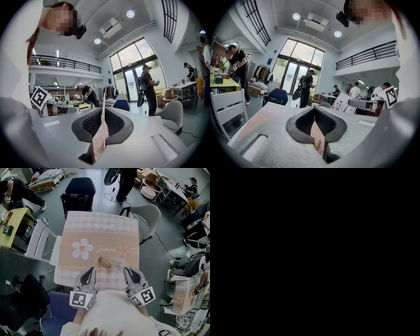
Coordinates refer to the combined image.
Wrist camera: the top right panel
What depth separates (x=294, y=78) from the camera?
341.1 centimetres

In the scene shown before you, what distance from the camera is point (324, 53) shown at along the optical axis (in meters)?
4.038

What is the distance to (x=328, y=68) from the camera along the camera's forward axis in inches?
156.73

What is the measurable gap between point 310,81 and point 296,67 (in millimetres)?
2417

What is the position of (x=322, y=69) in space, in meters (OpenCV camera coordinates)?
(0.661, -1.095, 3.841)

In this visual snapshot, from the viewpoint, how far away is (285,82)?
3.203 metres

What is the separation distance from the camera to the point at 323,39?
3.403 metres

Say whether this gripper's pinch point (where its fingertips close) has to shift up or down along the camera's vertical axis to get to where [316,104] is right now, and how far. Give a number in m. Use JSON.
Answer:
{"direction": "down", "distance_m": 1.045}

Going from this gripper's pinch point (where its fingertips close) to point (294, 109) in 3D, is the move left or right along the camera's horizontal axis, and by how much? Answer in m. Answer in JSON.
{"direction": "left", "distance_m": 0.244}

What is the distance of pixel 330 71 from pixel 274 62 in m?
4.377

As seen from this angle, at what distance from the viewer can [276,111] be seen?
1.209 ft

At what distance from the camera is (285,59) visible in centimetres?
313.6

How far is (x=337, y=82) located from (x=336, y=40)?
154.96 inches

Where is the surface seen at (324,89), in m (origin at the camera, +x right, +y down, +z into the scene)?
(0.763, 0.506, 3.868)

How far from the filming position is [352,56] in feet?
9.064

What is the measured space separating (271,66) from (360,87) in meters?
7.316

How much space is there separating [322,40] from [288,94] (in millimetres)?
4966

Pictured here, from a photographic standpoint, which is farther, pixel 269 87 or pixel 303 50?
pixel 303 50

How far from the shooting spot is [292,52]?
3274 mm

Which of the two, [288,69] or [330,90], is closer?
[288,69]

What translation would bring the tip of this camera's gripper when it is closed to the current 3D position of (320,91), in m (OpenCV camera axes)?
(0.455, 0.617, 3.660)

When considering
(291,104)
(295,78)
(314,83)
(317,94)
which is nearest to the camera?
(291,104)

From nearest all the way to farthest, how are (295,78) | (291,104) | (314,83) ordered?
(291,104) < (295,78) < (314,83)

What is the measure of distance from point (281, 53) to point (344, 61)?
498.1cm

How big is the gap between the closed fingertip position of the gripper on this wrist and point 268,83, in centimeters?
354.7

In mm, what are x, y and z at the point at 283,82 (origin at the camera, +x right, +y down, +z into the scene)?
(-2176, -14, 3135)

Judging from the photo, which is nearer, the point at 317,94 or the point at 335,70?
the point at 317,94
